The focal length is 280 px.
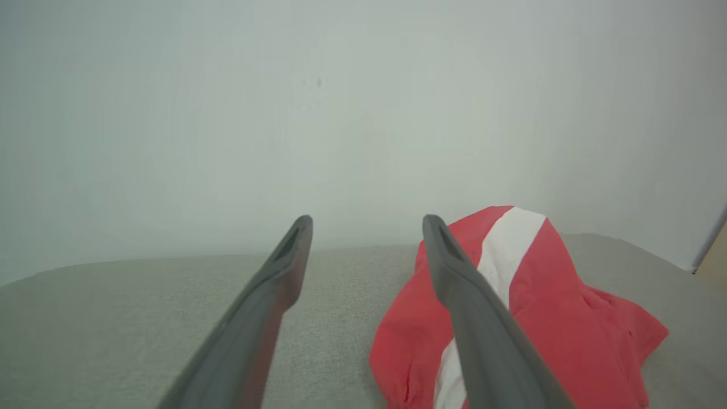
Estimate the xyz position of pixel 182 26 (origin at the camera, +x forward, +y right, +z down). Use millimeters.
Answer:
(409, -283, -293)

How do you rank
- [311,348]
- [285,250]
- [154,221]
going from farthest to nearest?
1. [154,221]
2. [311,348]
3. [285,250]

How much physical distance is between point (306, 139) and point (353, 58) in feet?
0.544

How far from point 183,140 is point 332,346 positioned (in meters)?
0.434

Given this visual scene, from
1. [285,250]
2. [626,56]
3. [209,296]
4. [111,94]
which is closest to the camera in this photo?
[285,250]

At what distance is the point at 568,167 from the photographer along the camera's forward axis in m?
0.694

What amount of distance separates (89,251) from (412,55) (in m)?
0.710

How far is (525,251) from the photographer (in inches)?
9.48

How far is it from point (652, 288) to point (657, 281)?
0.045 m

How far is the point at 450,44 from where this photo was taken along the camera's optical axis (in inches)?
20.33

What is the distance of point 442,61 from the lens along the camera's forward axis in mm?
524

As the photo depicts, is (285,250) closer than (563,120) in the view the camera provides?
Yes

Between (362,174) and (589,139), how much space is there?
1.941 ft

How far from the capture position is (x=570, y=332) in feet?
0.650

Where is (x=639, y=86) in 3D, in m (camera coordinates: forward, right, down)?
(0.652, 0.683, -0.326)

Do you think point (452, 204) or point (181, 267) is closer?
point (181, 267)

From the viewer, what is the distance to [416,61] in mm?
512

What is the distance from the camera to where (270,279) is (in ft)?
0.256

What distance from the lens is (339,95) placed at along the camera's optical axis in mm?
501

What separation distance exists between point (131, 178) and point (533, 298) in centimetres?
61.5

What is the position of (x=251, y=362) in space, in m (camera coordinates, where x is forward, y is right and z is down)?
(0.060, -0.025, 0.032)

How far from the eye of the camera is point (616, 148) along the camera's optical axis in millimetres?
709

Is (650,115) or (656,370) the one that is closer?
(656,370)
